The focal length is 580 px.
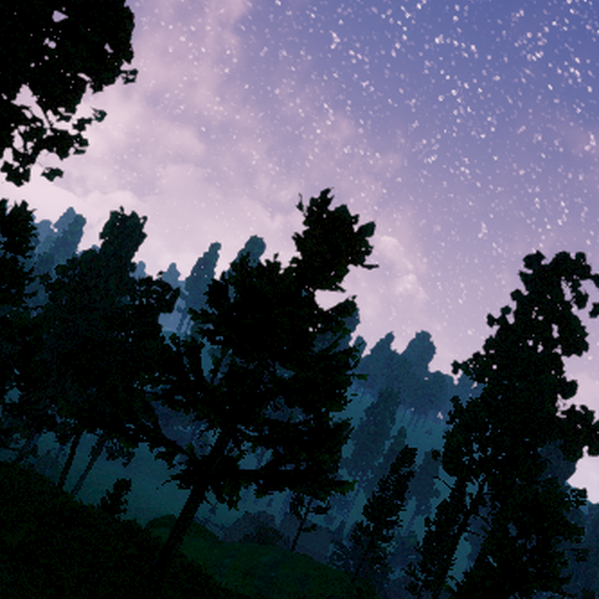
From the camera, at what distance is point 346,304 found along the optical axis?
550 inches

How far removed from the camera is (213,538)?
74360 millimetres

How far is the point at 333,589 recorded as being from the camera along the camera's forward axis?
62374mm

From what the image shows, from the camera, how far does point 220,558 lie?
6778 cm

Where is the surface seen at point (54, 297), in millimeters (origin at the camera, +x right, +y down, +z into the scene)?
(-33160, -303, 82545)

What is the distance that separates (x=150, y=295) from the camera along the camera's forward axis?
52.7 m

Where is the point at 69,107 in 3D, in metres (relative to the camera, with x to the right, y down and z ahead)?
(-9.31, -7.88, 24.58)

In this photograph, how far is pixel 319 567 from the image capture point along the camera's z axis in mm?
66317

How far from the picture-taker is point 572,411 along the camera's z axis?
167ft

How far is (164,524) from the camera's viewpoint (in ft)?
240

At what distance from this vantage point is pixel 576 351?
52.2 meters
